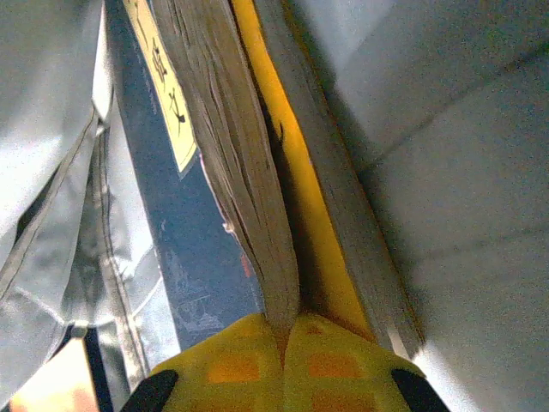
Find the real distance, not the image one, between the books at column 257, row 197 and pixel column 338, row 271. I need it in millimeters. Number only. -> 27
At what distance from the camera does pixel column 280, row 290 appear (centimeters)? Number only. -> 8.6
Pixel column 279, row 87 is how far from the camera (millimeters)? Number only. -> 88
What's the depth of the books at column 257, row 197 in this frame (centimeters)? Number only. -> 8.8
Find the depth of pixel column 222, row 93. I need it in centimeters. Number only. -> 9.1
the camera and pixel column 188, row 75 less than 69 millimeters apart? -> Nope
